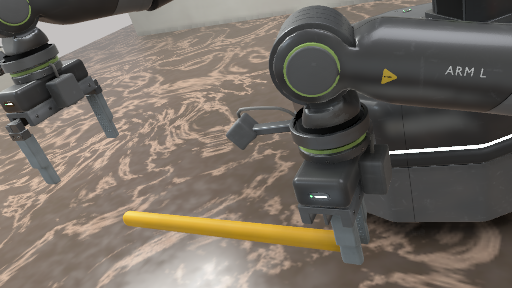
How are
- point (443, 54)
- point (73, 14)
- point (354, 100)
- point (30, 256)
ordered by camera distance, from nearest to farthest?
point (443, 54) → point (354, 100) → point (73, 14) → point (30, 256)

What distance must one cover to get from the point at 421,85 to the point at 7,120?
232.7 cm

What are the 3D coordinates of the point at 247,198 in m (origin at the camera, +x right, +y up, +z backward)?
(-0.019, -0.124, -0.924)

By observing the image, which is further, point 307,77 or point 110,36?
point 110,36

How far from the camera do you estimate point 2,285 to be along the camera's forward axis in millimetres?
898

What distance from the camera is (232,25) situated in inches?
103.34

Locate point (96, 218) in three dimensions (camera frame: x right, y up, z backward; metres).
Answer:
(-0.406, -0.190, -1.032)

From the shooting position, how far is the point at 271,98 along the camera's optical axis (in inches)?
54.81

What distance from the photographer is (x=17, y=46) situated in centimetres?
48.8

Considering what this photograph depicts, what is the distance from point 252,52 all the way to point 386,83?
1.703m

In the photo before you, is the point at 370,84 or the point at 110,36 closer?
the point at 370,84

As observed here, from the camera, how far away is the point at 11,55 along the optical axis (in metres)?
0.533

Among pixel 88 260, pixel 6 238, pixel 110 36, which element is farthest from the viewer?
pixel 110 36

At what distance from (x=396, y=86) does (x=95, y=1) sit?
0.428 m

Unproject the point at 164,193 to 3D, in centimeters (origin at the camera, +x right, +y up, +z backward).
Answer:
(-23.6, -12.8, -104.5)

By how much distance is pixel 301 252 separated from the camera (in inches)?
28.88

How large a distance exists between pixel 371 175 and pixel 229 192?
0.642 meters

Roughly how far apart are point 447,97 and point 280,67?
12.5 cm

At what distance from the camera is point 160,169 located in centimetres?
116.7

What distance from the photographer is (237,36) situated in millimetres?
2322

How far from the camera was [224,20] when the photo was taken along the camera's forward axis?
2.736 metres

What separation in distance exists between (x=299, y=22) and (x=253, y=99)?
1136mm

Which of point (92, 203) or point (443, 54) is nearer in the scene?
point (443, 54)
